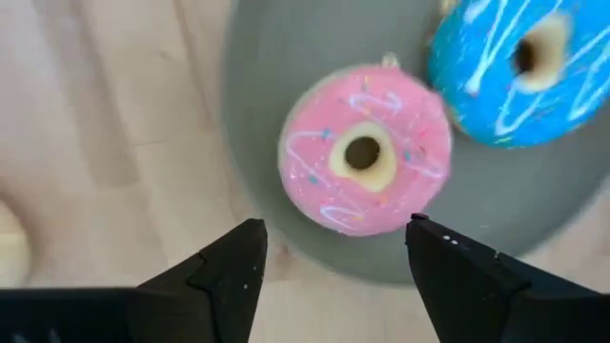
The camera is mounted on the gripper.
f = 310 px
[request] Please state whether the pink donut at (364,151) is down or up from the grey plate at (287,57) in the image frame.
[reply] down
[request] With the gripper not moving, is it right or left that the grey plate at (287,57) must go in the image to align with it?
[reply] right
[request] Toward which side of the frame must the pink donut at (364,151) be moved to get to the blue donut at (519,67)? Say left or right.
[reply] right
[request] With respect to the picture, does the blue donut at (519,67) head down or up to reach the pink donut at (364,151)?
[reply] down
